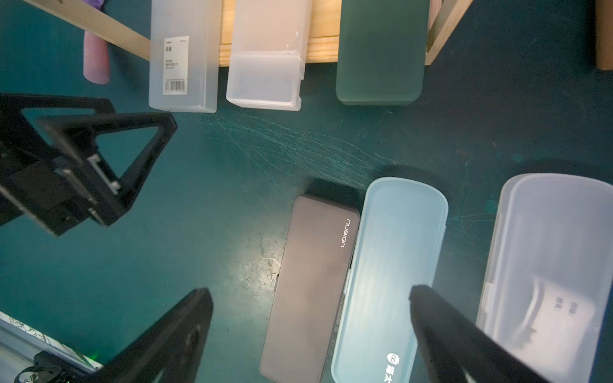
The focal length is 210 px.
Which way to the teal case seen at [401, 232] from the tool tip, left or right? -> Right for the teal case seen at [401, 232].
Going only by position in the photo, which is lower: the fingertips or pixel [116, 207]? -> The fingertips are lower in the photo.
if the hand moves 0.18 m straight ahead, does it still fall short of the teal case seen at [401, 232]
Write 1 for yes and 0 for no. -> 0
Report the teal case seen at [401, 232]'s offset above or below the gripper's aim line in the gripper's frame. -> Go 0.044 m down.
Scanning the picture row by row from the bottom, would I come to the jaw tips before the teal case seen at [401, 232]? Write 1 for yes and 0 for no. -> 1.
